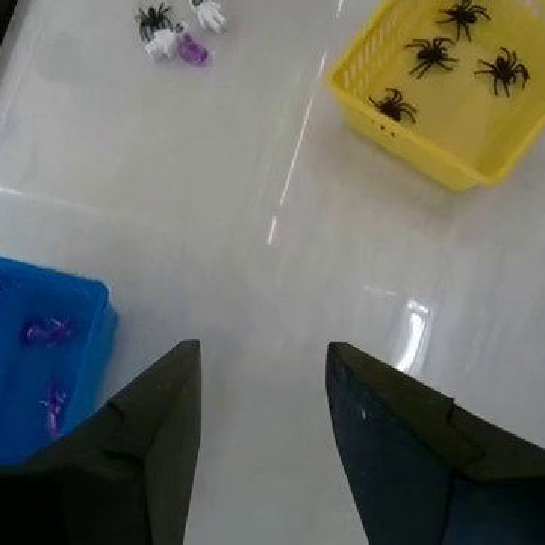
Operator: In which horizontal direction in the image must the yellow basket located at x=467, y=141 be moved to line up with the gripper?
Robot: Left.
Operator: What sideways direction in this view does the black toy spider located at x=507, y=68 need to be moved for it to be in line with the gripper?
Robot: Left.
